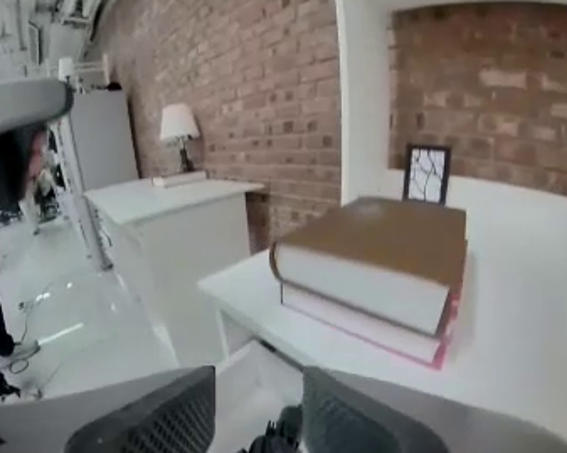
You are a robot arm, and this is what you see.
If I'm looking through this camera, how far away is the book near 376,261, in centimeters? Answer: ~19.2 cm
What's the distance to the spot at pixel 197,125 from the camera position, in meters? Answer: ~1.352 m
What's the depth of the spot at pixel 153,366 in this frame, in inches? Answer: ~40.8 in
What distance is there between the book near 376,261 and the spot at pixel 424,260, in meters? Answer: ~0.040 m
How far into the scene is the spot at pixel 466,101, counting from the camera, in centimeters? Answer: ~56.2 cm
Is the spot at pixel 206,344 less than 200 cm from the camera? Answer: Yes
